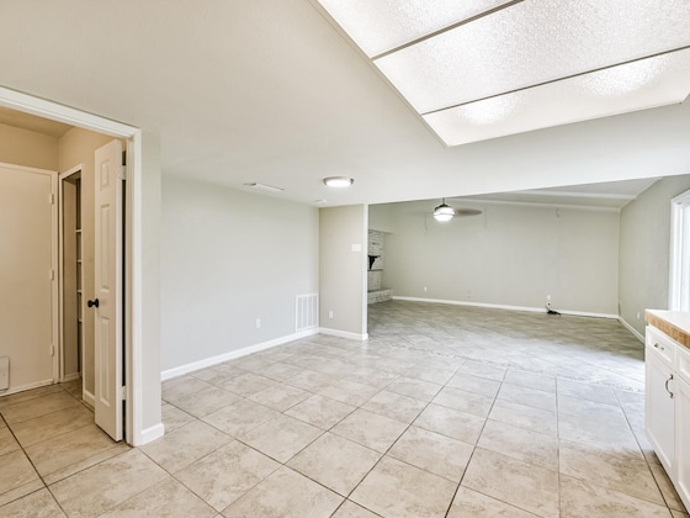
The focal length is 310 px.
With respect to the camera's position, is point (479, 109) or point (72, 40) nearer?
point (72, 40)

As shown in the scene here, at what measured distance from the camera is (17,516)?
1482mm

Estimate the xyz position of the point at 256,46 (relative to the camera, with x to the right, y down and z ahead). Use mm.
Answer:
(-363, -867, 1247)

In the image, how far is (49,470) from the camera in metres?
1.81

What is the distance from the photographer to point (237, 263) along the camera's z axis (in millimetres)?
4039

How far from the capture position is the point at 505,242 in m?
8.40

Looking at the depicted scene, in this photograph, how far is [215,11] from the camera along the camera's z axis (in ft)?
3.52

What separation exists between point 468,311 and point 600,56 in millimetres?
7285

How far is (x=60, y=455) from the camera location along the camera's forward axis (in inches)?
76.9

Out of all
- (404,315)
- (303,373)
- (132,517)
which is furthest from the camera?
(404,315)

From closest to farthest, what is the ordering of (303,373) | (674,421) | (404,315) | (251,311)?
(674,421), (303,373), (251,311), (404,315)

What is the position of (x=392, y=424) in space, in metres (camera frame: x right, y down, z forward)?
(0.38, 1.35, 2.52)

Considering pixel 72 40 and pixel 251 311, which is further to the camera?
pixel 251 311

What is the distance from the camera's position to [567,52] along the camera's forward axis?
1.31m

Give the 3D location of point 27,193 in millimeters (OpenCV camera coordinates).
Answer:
(-3113, -644, 2851)

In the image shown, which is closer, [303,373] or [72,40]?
[72,40]

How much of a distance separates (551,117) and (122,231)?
2.90 m

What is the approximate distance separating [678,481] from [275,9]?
2988 mm

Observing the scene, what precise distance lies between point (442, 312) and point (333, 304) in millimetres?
3583

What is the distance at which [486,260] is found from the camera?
339 inches

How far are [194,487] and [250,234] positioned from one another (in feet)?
9.88

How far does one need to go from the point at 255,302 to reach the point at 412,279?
632 centimetres

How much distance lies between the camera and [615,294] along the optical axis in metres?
7.31
